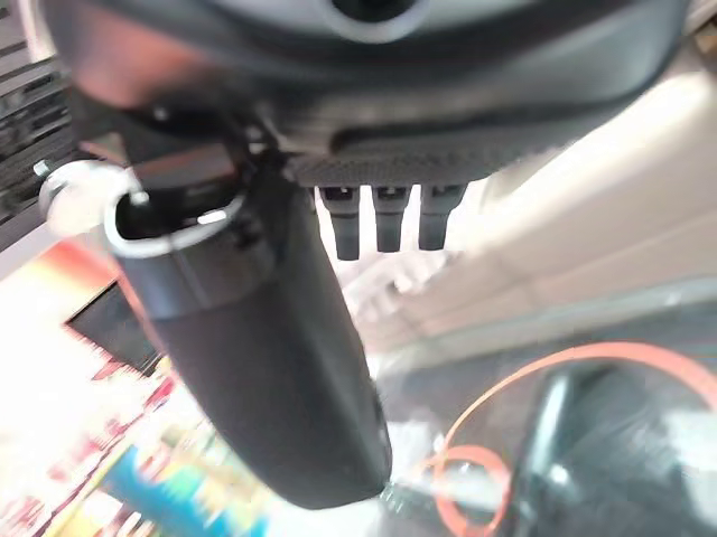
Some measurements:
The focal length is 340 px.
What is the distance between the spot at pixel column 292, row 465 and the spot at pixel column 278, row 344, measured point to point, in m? Around 0.041m.
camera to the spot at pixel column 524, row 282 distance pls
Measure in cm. Around 56.4cm.
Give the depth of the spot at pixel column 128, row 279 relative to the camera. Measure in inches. Around 2.4in.
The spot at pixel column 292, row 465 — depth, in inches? Around 3.6in.
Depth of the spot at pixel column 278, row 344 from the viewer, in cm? Around 7.1cm.
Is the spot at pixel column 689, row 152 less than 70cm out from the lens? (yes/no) Yes.
